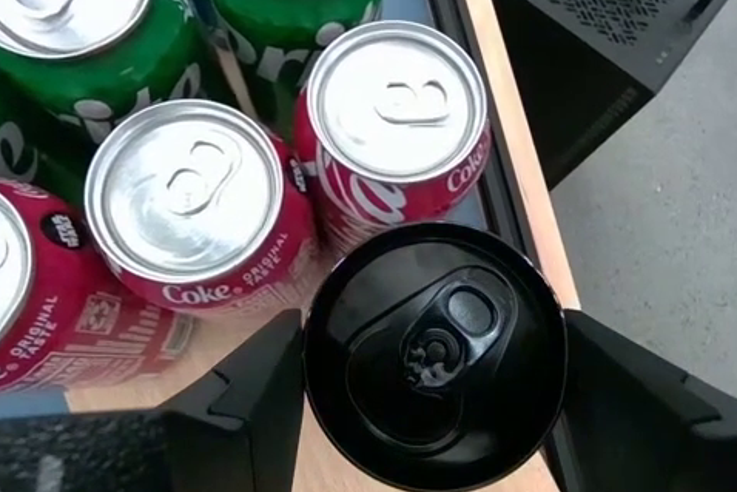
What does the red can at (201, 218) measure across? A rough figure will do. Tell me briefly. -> About 6 centimeters across.
